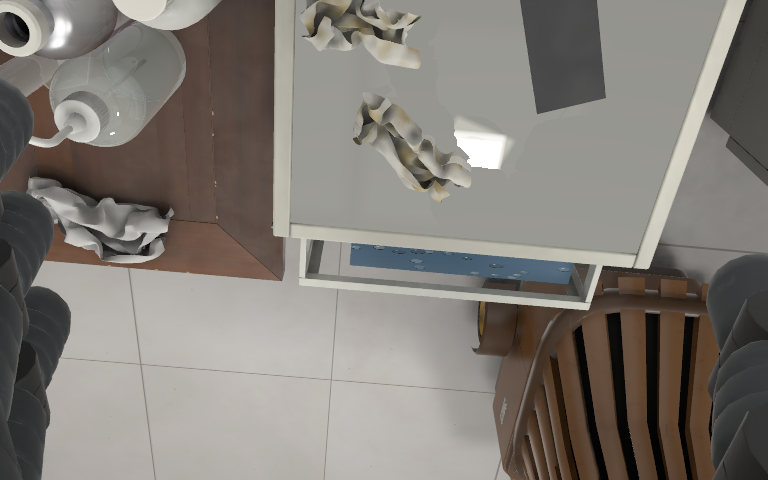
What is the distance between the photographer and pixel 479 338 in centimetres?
124.4

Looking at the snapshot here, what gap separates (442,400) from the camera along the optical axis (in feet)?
4.702

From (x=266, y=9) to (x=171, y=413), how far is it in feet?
3.665

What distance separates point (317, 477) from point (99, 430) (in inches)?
19.92

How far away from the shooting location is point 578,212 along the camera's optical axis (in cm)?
61.5

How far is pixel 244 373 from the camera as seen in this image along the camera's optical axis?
55.19 inches

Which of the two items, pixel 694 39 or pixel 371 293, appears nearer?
pixel 694 39

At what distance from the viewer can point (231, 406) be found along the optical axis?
1453mm

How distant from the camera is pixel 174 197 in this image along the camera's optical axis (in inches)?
27.07

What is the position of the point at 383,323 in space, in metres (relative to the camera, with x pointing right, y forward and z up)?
(-0.001, 1.326, -0.166)

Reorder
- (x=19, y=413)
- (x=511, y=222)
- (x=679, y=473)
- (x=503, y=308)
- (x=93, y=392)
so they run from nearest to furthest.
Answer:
(x=19, y=413)
(x=511, y=222)
(x=679, y=473)
(x=503, y=308)
(x=93, y=392)

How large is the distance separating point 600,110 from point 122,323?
105.5 cm

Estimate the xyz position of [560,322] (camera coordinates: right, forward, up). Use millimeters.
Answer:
(259, 977, -121)

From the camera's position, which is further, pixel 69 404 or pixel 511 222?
pixel 69 404

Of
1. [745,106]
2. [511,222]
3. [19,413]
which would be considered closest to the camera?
[19,413]

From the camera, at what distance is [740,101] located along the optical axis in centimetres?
100.6

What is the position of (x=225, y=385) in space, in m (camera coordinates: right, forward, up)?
(-0.338, 1.420, -0.310)

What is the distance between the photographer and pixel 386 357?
4.503ft

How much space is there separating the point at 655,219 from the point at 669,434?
52.8 cm

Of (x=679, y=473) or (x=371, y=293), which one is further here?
(x=371, y=293)

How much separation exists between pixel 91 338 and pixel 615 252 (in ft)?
3.754

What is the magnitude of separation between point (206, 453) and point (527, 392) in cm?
82.8

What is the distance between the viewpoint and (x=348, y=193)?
1.176 metres
